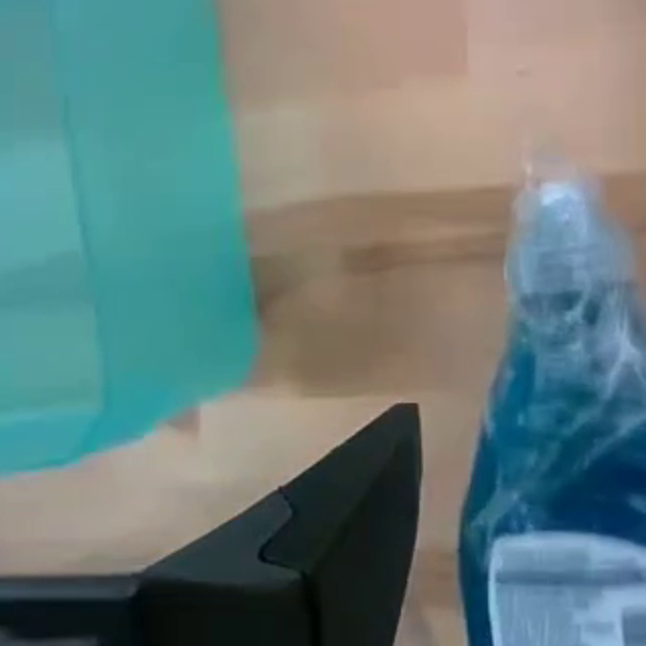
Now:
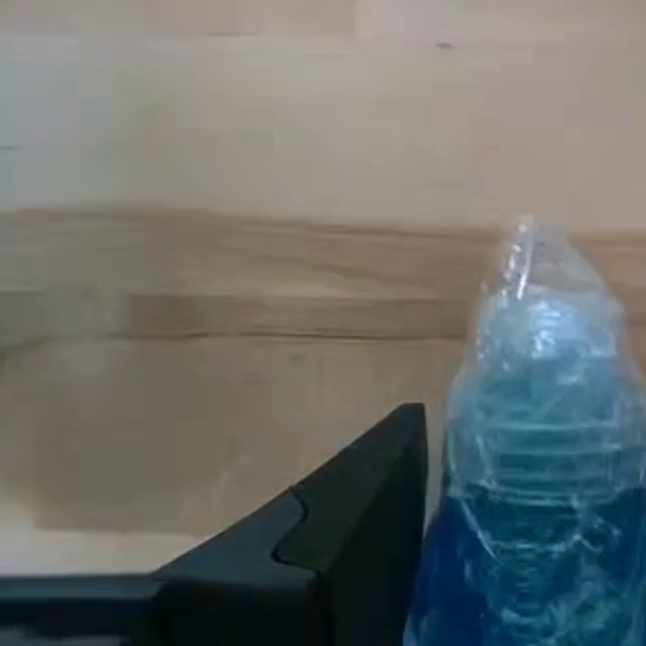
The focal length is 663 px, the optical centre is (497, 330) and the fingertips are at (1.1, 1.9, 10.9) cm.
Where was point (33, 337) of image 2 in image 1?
[299, 278]
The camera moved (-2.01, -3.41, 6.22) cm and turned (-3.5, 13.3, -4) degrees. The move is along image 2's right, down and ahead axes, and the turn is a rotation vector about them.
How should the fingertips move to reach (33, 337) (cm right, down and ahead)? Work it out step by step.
Match in image 1: (299, 278)
Lens distortion: small
Corrected for the turn = (299, 278) rotated by (3.5, -13.3, 4) degrees = (119, 208)
Parallax in y = 208 − 337 = -129 px
Pixels from centre = 208 − 330 = -122 px
Depth = (focal length × move down − pixels from centre × move ahead) / parallax = (663 × (-3.41) − (-122) × 6.22) / (-129) = (-2260.83 − (-758.84)) / (-129) = -1501.99 / (-129) = 11.6 cm
Right of the camera = (x − centre x) × depth / focal length = (33 − 497) × 11.6 / 663 = -8.1 cm
Down from the camera = (y − centre y) × depth / focal length = (337 − 330) × 11.6 / 663 = 0.1 cm
Offset = (right, down, depth) − fingertips = (-8.1, 0.1, 11.6) − (1.1, 1.9, 10.9) = (-9.2, -1.8, 0.7) cm
Would closing now pinch that exact spot? no
